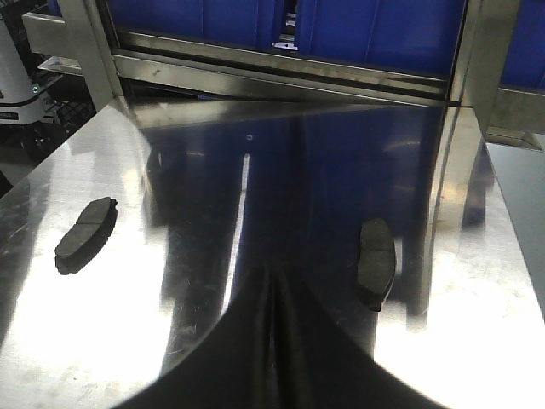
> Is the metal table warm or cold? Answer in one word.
Unknown
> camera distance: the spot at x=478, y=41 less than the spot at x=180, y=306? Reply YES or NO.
NO
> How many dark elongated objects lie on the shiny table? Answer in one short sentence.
There are two of them.
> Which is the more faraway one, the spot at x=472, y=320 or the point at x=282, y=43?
The point at x=282, y=43 is farther.
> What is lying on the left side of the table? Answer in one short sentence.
It is a dark, flat, elongated object with rounded ends.
